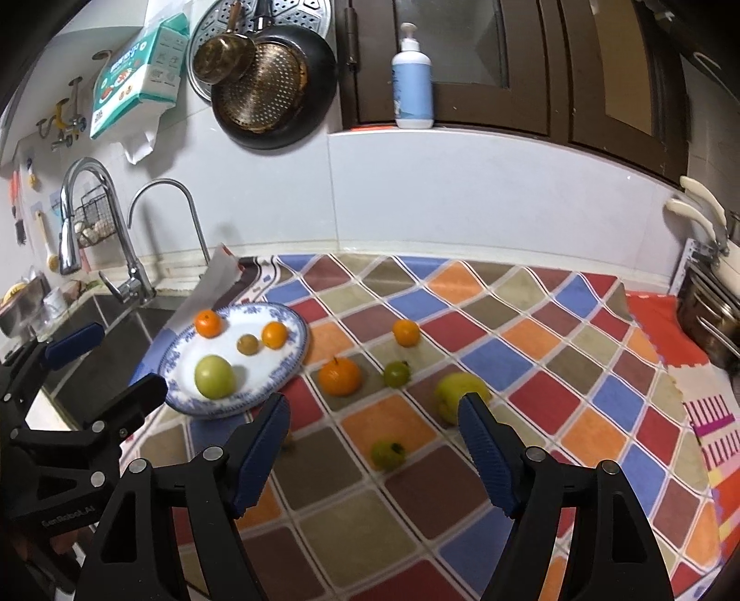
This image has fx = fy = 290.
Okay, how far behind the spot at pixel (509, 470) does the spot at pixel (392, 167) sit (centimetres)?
32.6

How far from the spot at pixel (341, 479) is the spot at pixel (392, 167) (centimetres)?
41.3

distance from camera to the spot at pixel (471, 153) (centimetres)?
35.6

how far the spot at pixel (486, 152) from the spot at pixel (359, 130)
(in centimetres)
19.6

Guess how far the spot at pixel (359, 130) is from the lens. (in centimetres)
37.1

